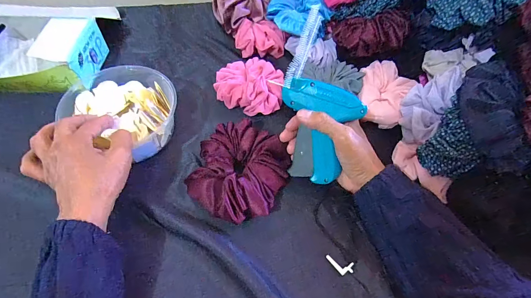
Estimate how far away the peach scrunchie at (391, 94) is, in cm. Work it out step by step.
Edges: (387, 60), (387, 128)
Real span ≈ 10.5 cm
Apparent span = 128 − 60 = 68 px
Focal length ≈ 290 px
Distance from the camera = focal length × real span ÷ apparent span = 290 × 10.5 ÷ 68 = 44.8 cm
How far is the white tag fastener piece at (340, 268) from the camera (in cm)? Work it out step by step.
Edges: (325, 256), (353, 265)
Real span ≈ 3.3 cm
Apparent span = √((353 − 325)² + (265 − 256)²) = 29 px
Distance from the camera = focal length × real span ÷ apparent span = 290 × 3.3 ÷ 29 = 33.0 cm
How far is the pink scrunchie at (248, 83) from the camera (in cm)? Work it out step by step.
Edges: (213, 83), (283, 83)
Real span ≈ 10.9 cm
Apparent span = 283 − 213 = 70 px
Distance from the camera = focal length × real span ÷ apparent span = 290 × 10.9 ÷ 70 = 45.2 cm
